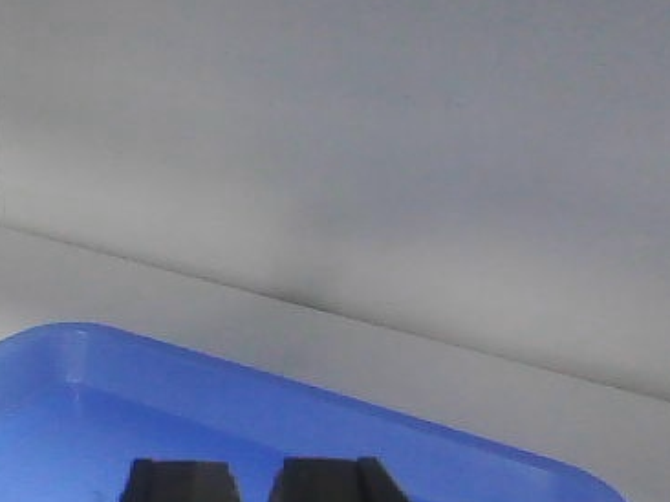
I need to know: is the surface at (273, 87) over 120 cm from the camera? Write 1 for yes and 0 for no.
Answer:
0
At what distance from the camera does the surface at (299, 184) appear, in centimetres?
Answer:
approximately 66.1 cm
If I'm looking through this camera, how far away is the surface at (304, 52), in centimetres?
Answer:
approximately 63.3 cm
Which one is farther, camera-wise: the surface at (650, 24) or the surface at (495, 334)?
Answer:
the surface at (495, 334)
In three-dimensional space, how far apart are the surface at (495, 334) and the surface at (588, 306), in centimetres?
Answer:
approximately 6.4 cm
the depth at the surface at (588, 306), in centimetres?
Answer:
approximately 59.6 cm
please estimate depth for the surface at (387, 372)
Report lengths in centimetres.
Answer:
approximately 57.2 cm
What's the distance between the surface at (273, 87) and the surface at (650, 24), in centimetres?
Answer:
approximately 24.7 cm
